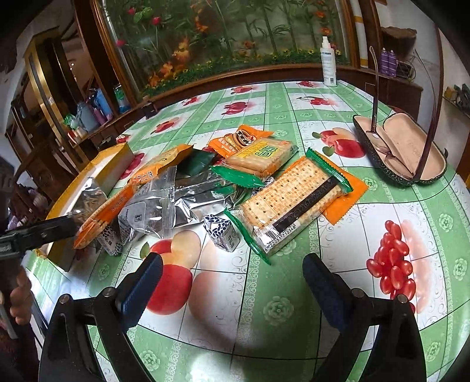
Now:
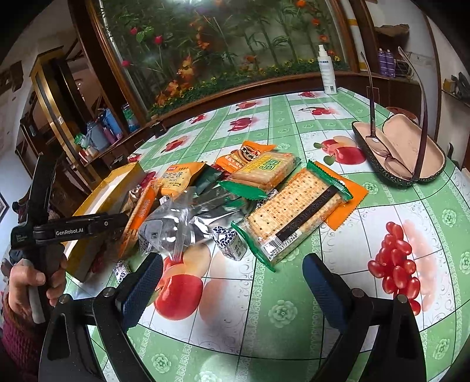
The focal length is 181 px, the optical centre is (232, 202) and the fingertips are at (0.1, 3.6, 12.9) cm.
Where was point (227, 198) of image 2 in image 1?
[217, 183]
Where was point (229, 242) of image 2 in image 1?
[222, 232]
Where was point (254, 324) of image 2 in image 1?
[247, 321]
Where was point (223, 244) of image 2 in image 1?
[216, 234]
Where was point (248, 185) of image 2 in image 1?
[243, 171]
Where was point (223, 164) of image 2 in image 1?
[216, 147]
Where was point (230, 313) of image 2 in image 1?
[222, 309]
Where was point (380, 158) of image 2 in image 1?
[381, 155]
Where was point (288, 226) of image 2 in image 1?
[286, 216]
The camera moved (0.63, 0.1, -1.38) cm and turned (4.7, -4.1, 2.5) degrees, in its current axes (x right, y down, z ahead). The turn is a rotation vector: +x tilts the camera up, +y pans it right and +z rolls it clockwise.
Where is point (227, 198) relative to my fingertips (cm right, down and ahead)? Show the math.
In image 1: (217, 183)
Lens distortion: small
Corrected for the turn = (217, 183) rotated by (-4.7, 4.1, -2.5) degrees = (230, 198)
Disparity in x = 230 - 227 = 3 px, too small to triangulate
Estimated depth ≈ 18.7 cm
Right of the camera = (x - centre x) * depth / focal length = (227 - 232) * 18.7 / 181 = -0.5 cm
Down from the camera = (y - centre y) * depth / focal length = (198 - 202) * 18.7 / 181 = -0.4 cm
From the fingertips = (right, down, depth) - fingertips = (-0.5, -0.4, 18.7) - (0.1, 3.6, 12.9) = (-0.6, -4.0, 5.8) cm
Between the fingers? no
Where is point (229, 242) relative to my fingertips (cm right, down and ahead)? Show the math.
In image 1: (222, 232)
Lens distortion: small
Corrected for the turn = (222, 232) rotated by (-4.7, 4.1, -2.5) degrees = (237, 248)
Disparity in x = 237 - 229 = 8 px, too small to triangulate
Estimated depth ≈ 15.0 cm
Right of the camera = (x - centre x) * depth / focal length = (229 - 232) * 15.0 / 181 = -0.2 cm
Down from the camera = (y - centre y) * depth / focal length = (242 - 202) * 15.0 / 181 = 3.3 cm
From the fingertips = (right, down, depth) - fingertips = (-0.2, 3.3, 15.0) - (0.1, 3.6, 12.9) = (-0.3, -0.3, 2.1) cm
Between the fingers? no
